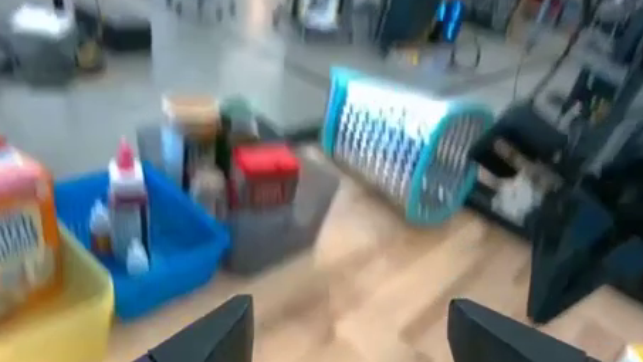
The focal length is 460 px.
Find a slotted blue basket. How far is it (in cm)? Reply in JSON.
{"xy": [399, 134], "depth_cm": 54.9}
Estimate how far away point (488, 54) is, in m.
4.617
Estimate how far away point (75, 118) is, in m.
2.298
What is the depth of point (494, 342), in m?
0.085
